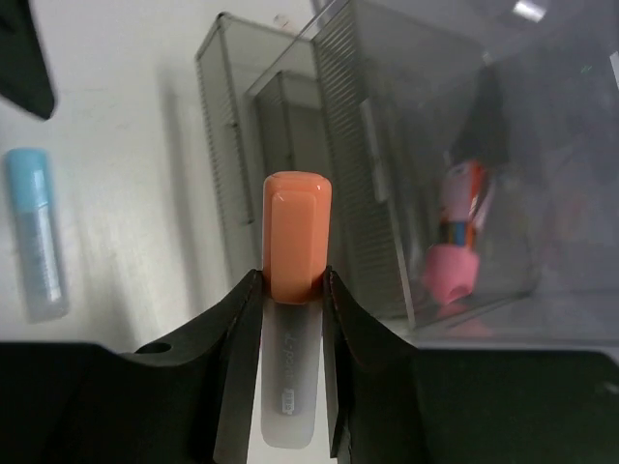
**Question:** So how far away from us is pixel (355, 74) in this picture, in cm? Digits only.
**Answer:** 27.4

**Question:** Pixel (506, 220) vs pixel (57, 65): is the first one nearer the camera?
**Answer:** no

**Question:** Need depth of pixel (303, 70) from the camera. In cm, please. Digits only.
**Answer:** 32.5

